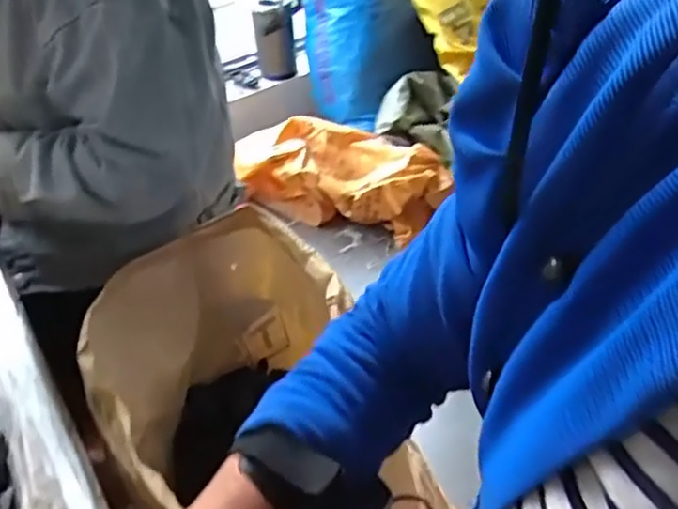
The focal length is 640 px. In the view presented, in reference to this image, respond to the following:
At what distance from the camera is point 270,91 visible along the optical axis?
7.259 feet

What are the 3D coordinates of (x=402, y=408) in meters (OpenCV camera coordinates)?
(0.037, 0.090, 0.375)

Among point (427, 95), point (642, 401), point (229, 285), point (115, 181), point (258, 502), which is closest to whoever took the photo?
point (642, 401)

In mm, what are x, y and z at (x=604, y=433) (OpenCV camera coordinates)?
(76, 51, 185)

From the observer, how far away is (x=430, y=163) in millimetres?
1769

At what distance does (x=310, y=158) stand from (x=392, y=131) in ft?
0.877

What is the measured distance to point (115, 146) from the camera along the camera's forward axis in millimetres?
609

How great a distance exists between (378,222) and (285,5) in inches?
32.61

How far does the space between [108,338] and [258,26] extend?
1.667 metres

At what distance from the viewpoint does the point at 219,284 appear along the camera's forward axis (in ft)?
2.545

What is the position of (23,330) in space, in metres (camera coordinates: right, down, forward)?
(-0.280, 0.067, 0.572)

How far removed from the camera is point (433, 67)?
199.3 centimetres

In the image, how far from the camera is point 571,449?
194 mm

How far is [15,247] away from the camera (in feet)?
2.535

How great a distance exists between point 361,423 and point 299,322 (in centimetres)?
47.0

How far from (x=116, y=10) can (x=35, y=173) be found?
0.194 m

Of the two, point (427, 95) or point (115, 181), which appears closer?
point (115, 181)

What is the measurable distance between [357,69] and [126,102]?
146.8cm

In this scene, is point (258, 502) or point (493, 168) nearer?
point (493, 168)

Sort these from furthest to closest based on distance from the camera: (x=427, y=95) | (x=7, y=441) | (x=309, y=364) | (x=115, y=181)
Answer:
(x=427, y=95)
(x=115, y=181)
(x=7, y=441)
(x=309, y=364)

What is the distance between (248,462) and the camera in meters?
0.345

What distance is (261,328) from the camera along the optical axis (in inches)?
34.47

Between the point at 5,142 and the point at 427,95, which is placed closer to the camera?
the point at 5,142
